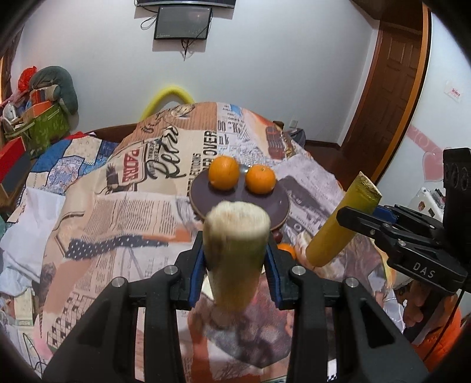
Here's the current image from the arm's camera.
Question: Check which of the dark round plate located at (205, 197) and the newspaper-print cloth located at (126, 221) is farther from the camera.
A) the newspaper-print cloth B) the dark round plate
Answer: B

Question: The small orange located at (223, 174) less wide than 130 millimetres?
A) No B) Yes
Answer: B

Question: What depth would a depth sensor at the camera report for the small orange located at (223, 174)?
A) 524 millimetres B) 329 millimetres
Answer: B

